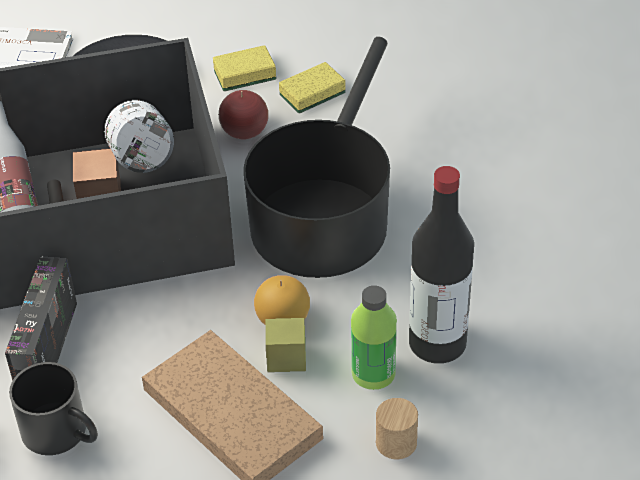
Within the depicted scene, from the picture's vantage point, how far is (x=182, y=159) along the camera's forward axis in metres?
2.169

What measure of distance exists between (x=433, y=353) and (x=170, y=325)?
1.160ft

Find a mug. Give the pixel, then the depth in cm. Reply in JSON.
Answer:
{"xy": [48, 395], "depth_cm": 184.4}

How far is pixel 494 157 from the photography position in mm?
2162

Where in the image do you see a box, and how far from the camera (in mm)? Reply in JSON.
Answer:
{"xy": [232, 408], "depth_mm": 1813}

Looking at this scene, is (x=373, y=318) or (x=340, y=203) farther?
(x=340, y=203)

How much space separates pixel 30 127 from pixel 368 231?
0.541m

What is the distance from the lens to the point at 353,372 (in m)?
1.867

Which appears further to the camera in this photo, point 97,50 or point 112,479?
point 97,50

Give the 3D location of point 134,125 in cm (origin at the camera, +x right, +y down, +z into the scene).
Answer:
(-25.5, -15.7, 200.4)

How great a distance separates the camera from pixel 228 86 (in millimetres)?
2274

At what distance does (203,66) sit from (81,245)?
0.506m

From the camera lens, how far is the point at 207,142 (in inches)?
79.35

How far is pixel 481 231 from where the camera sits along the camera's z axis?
2.056 metres

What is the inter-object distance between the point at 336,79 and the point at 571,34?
40.5 cm

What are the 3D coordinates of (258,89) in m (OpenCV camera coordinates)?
(-0.096, -0.235, 2.282)

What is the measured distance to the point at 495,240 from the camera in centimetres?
204.3

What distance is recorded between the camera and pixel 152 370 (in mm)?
1858

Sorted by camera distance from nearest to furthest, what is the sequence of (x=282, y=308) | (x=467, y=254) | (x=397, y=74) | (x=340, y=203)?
1. (x=467, y=254)
2. (x=282, y=308)
3. (x=340, y=203)
4. (x=397, y=74)
